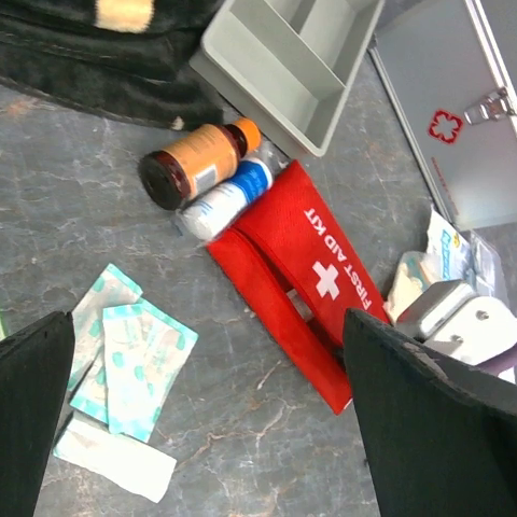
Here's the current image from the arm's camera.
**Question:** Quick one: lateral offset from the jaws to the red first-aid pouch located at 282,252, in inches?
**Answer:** 2.3 right

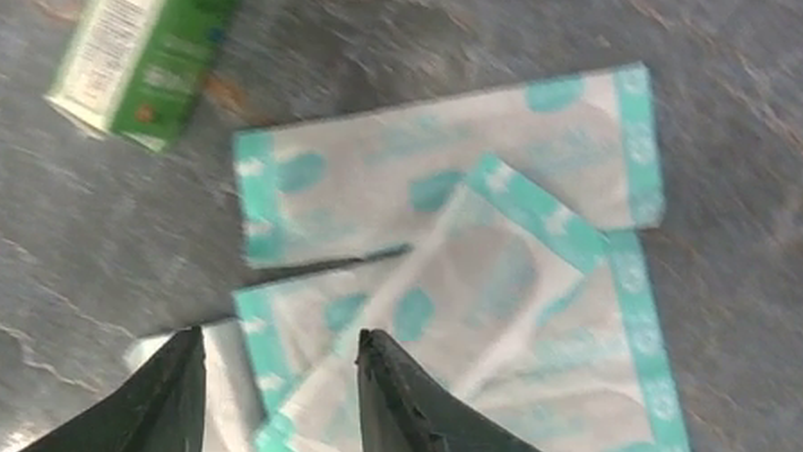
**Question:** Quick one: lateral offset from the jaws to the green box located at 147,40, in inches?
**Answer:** 1.0 left

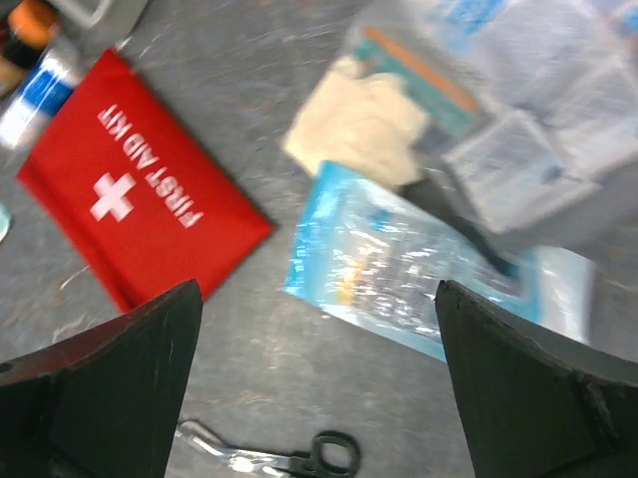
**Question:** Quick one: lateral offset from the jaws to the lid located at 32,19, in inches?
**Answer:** 8.4 left

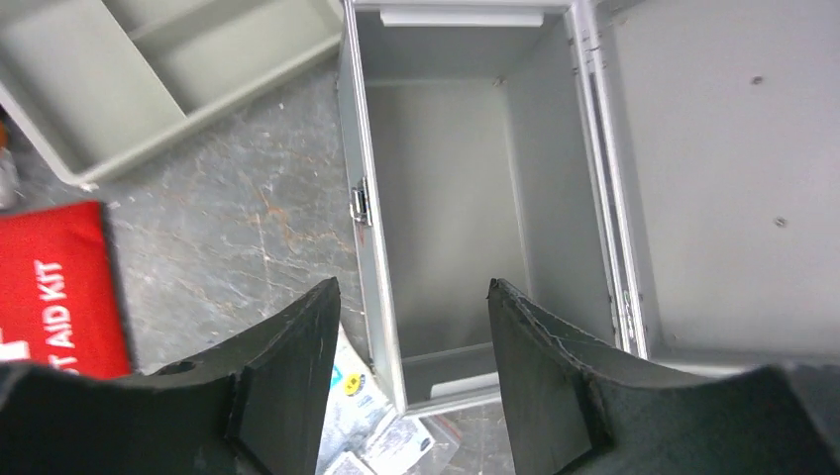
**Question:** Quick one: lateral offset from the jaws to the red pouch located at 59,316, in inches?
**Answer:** 9.5 left

